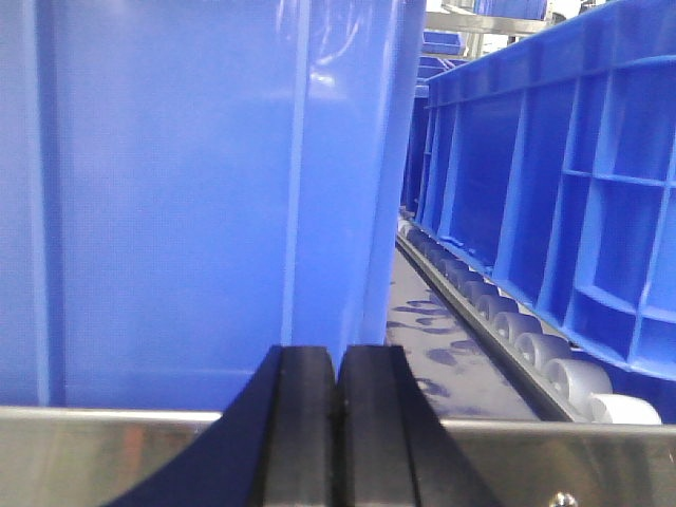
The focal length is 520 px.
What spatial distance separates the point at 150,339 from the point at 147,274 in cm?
2.6

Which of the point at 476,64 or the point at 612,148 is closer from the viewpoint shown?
the point at 612,148

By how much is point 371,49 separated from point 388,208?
0.185ft

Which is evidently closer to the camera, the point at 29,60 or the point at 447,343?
the point at 29,60

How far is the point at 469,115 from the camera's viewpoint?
1.490ft

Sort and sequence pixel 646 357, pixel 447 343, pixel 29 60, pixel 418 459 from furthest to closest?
pixel 447 343 > pixel 646 357 > pixel 29 60 > pixel 418 459

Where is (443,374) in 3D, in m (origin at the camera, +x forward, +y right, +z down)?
(0.269, 0.060, 0.073)

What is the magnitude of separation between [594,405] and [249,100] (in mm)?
199

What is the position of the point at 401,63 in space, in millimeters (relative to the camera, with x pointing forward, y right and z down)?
(185, 26, -59)

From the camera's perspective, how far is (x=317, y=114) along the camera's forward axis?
0.178 metres

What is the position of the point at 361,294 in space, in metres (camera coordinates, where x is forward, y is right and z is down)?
(0.203, 0.014, 0.025)

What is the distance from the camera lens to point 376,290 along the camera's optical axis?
0.206 metres

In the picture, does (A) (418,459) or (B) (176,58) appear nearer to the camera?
(A) (418,459)

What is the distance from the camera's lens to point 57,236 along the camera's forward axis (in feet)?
0.582

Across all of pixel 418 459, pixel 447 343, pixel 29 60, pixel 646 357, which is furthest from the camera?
pixel 447 343

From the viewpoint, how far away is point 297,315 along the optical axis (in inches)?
7.85

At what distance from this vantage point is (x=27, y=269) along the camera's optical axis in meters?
0.178

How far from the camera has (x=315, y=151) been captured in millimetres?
180

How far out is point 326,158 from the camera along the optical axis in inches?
7.15

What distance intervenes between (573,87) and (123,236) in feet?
0.757

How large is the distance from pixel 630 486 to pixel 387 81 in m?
0.178

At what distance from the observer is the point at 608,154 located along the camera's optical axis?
23.9 centimetres

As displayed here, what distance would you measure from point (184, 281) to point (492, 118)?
30.0 cm
